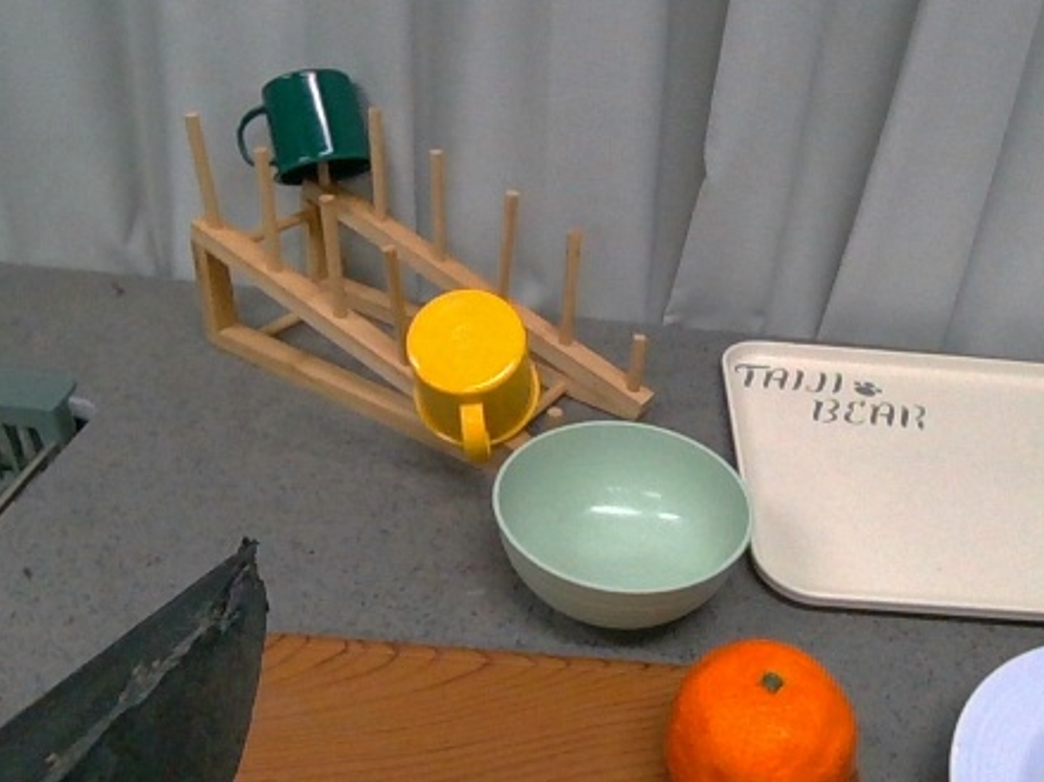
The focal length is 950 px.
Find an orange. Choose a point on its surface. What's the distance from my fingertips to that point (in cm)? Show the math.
Where the fingertips would meet: at (648, 615), depth ≈ 10.2 cm
Orange: at (757, 740), depth ≈ 35.9 cm
Forward = object depth - fingertip depth = 35.9 - 10.2 = 25.7 cm
Right of the fingertips ≈ 6.4 cm
Down from the fingertips ≈ 10.2 cm
Distance = √(forward² + right² + down²) = √(25.7² + 6.4² + 10.2²) = 28.4 cm
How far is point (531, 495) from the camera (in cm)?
52.8
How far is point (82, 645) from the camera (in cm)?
46.7
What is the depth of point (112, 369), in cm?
68.5
